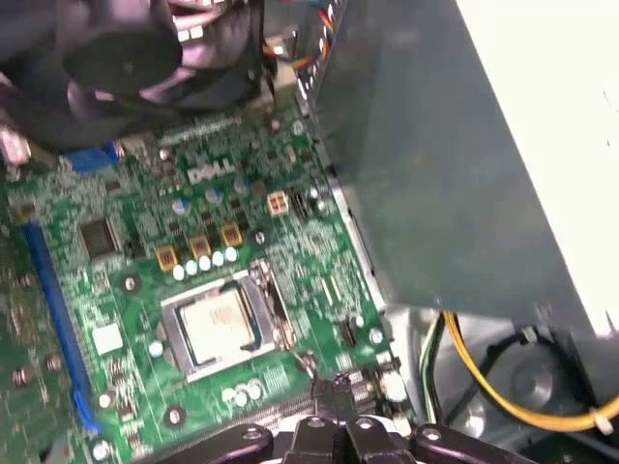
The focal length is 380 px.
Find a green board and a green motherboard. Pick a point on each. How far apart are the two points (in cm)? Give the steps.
Green board: pixel (222, 169), depth ≈ 22.4 cm
Green motherboard: pixel (209, 273), depth ≈ 21.5 cm
Offset across the image ≈ 6.0 cm
Depth offset = 22.4 − 21.5 = 0.9 cm
Distance = √(offset across the image² + depth offset²) = √(6.0² + 0.9²) = 6.1 cm
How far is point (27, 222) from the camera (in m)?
0.199
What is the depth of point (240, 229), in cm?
21.9
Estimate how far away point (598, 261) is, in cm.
9.0
